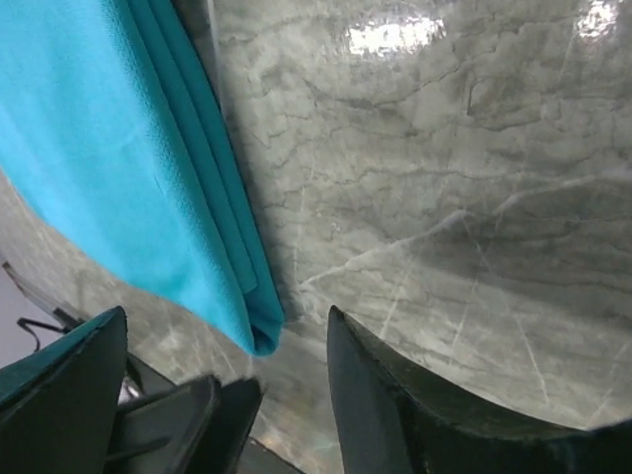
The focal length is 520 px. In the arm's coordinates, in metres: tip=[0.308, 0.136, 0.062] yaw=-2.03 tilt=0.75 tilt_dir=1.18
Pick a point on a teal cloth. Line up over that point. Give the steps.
Teal cloth: at (63, 50)
Going straight down, the gripper lands at: (330, 224)
Offset right in the picture ≈ -0.099 m
Offset up in the picture ≈ 0.034 m
Picture right, in the arm's axes = (cos(yaw), sin(yaw)) = (cos(-2.03), sin(-2.03)) = (-0.443, -0.896)
Picture up, in the arm's axes = (-sin(yaw), cos(yaw)) = (0.896, -0.443)
Move = offset right × picture right + offset up × picture up = -0.099 × (-0.443, -0.896) + 0.034 × (0.896, -0.443) = (0.074, 0.074) m
Goal = tip + move = (0.308, 0.136) + (0.074, 0.074) = (0.382, 0.210) m
Length of the move = √(0.074² + 0.074²) = 0.105 m
Lined up to begin with (within 0.02 m)? 0.105 ≥ 0.02, so no
